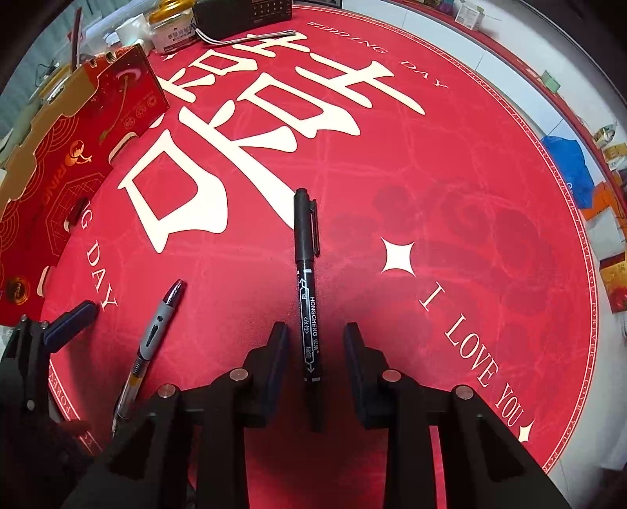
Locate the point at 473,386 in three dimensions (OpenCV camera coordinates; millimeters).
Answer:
(104, 78, 120)

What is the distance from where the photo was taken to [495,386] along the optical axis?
120 millimetres

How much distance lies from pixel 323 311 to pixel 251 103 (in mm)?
186

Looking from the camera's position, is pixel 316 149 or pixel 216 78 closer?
pixel 316 149

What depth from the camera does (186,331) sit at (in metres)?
0.127

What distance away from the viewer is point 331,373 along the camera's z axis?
12.4 cm

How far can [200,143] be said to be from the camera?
0.161 meters

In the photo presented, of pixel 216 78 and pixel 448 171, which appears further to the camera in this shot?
pixel 216 78

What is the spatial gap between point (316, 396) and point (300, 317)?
46 millimetres

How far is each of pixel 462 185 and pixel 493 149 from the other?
0.084 metres

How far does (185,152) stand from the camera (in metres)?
0.159

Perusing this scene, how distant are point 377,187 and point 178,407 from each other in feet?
0.528

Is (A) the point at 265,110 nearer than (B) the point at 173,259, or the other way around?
(B) the point at 173,259

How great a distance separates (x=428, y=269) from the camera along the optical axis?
0.139 m

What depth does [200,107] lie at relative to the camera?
0.174 metres

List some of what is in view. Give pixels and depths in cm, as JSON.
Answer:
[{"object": "red mat", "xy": [450, 165], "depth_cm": 16.0}, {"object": "black marker", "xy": [306, 243], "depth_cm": 13.4}]

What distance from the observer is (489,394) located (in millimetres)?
118

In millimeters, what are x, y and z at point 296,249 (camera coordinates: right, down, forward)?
(-11, -10, 136)
